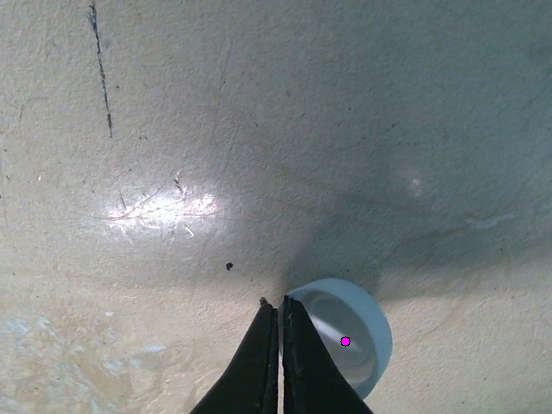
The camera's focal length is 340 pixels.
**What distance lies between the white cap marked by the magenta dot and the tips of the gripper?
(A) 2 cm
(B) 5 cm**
(A)

